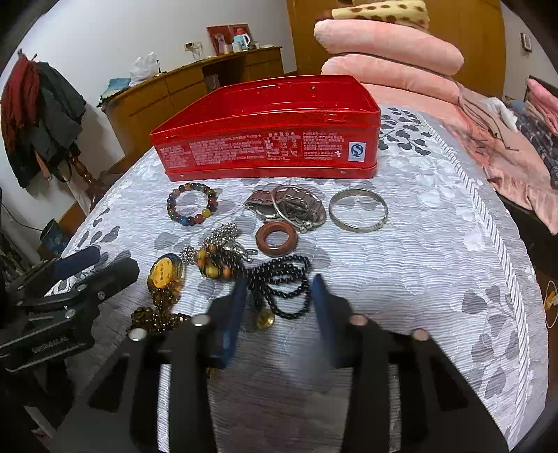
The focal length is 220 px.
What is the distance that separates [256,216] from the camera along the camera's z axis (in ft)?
0.584

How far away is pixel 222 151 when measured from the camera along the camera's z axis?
19.8 cm

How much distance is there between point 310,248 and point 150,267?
132 mm

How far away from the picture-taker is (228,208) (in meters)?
0.190

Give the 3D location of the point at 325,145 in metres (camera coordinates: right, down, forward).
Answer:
(0.040, -0.073, 0.175)

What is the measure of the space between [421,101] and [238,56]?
1914 millimetres

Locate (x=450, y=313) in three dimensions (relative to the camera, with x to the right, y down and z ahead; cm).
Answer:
(10.8, 5.3, 9.6)

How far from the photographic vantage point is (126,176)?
290mm

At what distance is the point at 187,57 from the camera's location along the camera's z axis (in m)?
1.550

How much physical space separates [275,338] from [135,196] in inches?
9.92

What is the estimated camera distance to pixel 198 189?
0.218m

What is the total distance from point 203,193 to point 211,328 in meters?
0.170

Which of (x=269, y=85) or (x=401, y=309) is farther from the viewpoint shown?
(x=269, y=85)

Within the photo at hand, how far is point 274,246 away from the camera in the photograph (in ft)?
0.485

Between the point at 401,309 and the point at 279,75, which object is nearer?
the point at 401,309

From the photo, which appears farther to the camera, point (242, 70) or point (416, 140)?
point (242, 70)

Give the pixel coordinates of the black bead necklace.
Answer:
(282, 278)

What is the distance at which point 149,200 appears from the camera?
0.223m
